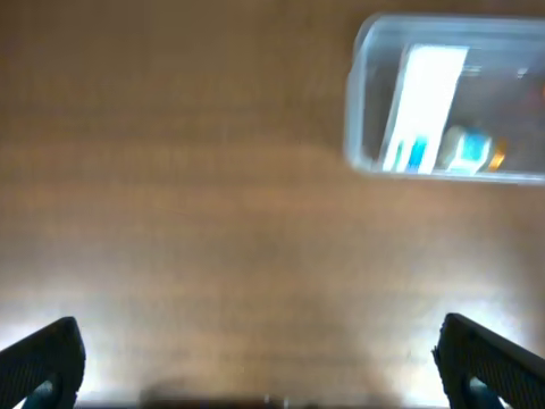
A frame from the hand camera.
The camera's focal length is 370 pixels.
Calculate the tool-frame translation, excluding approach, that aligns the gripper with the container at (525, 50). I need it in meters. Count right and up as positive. [+0.249, +0.052]
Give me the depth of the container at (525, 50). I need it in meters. 0.348
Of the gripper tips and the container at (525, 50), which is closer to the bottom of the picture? the gripper tips
